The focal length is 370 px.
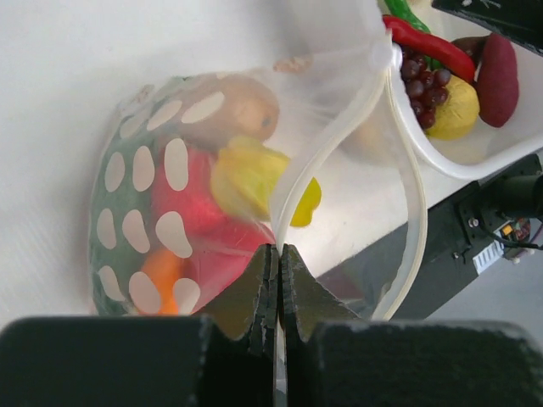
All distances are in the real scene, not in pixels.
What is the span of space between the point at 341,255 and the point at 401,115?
0.214m

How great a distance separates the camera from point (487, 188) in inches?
21.07

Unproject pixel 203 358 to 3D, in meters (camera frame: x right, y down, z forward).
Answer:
(-0.006, 0.014, 0.034)

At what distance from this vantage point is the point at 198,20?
389 mm

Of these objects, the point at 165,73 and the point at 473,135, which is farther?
the point at 473,135

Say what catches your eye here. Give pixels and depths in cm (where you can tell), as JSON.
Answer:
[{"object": "red chilli", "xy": [429, 42], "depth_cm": 38.9}, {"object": "zipper", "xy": [329, 146]}, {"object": "white table", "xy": [13, 93], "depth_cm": 32.9}, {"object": "zip-top bag", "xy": [142, 174]}, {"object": "yellow fruit", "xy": [459, 110], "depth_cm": 41.4}]

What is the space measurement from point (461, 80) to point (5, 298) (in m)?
0.511

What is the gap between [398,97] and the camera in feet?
0.945

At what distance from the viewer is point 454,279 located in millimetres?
517

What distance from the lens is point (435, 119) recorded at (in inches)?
16.53

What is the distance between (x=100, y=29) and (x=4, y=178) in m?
0.163

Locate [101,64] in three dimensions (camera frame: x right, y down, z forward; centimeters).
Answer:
(-16.2, -13.3, 35.5)

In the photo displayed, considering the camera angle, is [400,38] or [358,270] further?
[358,270]

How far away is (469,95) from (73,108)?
418mm

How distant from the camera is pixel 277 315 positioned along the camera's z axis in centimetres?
10.5

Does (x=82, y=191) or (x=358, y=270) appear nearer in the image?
(x=82, y=191)

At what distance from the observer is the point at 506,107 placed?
1.352 ft

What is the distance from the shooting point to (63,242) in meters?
0.342
